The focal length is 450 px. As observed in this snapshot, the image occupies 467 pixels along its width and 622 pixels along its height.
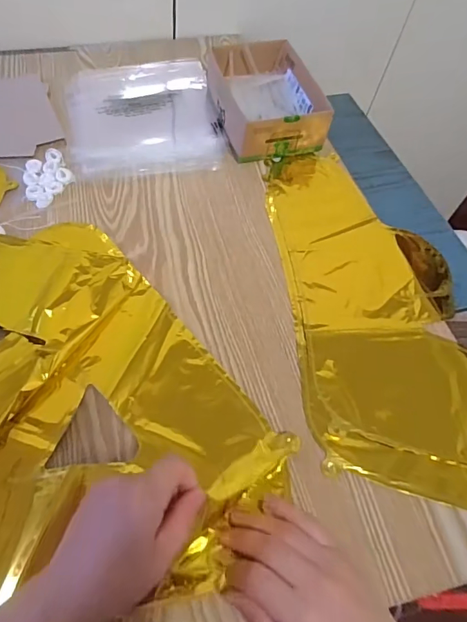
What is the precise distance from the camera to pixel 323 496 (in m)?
0.41

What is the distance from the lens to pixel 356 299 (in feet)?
1.65

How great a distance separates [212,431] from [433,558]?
18.8 cm

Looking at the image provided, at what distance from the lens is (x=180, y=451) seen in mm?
410

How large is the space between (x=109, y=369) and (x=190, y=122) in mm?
381

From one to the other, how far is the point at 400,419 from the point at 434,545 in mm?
93

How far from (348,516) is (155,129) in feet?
1.65

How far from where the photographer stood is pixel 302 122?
54.7 centimetres

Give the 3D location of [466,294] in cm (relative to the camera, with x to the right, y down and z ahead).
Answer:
(26.1, -2.6, 54.5)

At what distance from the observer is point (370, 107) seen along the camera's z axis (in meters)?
0.99

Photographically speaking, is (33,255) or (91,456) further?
(33,255)

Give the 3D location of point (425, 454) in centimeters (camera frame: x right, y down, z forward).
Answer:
(16.3, 11.7, 44.1)

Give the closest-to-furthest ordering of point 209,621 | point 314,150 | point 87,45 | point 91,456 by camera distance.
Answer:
point 209,621 → point 91,456 → point 314,150 → point 87,45

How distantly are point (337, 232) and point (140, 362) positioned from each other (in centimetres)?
27.8

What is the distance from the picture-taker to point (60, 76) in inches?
25.05

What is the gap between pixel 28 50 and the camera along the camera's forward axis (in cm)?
67.4

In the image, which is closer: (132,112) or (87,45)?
(132,112)

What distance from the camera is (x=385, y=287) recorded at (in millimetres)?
514

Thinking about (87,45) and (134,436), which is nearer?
(134,436)

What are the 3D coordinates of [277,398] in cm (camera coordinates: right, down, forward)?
(3.8, 7.6, 44.6)

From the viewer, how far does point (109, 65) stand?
0.67m

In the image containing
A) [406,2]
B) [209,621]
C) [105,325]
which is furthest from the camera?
[406,2]

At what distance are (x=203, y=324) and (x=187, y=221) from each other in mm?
138
